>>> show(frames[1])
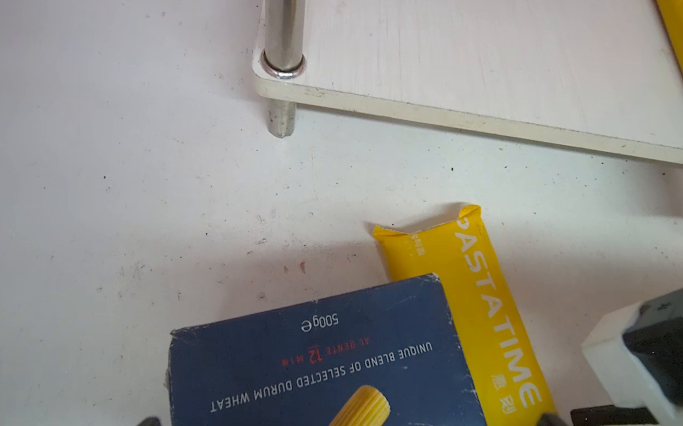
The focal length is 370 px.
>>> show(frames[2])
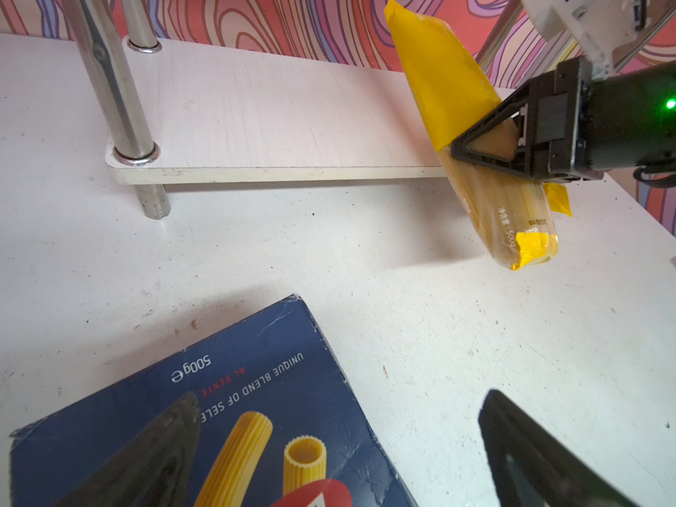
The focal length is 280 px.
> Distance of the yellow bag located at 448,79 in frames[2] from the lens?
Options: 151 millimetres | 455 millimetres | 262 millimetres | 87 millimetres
262 millimetres
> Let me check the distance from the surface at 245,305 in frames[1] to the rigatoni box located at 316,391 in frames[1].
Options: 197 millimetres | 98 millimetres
98 millimetres
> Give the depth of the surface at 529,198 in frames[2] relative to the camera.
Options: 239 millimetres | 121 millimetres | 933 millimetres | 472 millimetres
239 millimetres
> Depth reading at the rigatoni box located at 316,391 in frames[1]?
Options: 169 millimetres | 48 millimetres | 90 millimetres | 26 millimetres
169 millimetres
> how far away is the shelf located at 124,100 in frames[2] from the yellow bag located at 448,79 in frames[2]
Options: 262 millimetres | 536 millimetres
262 millimetres
